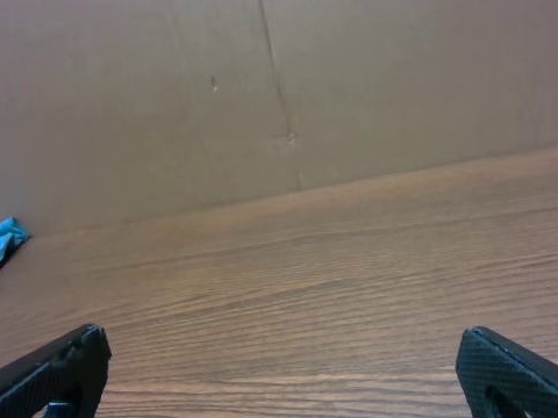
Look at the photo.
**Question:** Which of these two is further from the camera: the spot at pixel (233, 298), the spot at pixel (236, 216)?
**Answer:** The spot at pixel (236, 216)

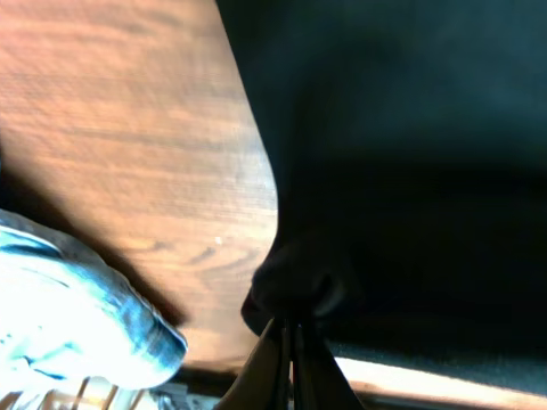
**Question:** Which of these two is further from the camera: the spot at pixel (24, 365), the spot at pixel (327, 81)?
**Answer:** The spot at pixel (24, 365)

